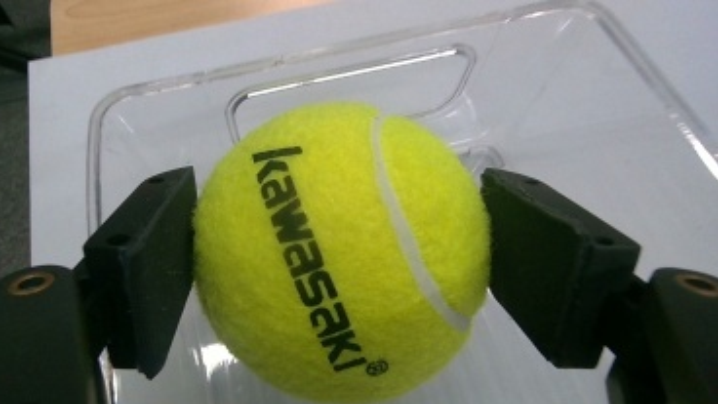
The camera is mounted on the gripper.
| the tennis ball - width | 6.6 centimetres. |
